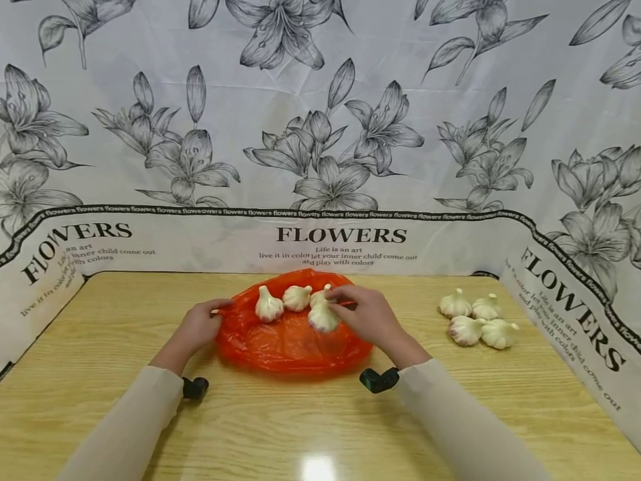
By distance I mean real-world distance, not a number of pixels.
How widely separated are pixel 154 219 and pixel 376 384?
571 millimetres

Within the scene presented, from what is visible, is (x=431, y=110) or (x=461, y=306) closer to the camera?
(x=431, y=110)

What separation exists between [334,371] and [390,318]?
169 millimetres

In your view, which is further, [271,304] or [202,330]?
[271,304]

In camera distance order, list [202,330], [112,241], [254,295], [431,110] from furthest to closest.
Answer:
[112,241]
[254,295]
[431,110]
[202,330]

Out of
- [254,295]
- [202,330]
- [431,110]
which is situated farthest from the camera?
[254,295]

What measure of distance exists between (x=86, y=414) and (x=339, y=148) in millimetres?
645

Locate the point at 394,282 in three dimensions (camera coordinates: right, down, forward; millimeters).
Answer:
(186, 118, 817)

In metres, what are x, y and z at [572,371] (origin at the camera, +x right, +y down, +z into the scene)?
(0.460, 0.265, 0.605)

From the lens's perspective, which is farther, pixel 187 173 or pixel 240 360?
pixel 187 173

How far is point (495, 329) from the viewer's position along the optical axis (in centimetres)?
62.6

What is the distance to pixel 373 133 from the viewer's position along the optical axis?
2.014ft

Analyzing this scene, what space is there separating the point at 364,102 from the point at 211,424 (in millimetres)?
641

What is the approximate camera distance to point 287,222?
2.333ft

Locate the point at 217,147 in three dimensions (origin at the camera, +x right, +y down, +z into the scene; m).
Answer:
(-0.196, -0.196, 0.606)

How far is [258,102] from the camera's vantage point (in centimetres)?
55.9

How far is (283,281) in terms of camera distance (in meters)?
0.685

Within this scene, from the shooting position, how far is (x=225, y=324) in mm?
591

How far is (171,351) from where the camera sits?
0.469 m

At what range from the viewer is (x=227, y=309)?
607mm

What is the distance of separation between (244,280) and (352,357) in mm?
333

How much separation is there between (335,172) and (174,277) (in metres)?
0.467

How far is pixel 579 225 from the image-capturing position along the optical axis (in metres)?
0.598
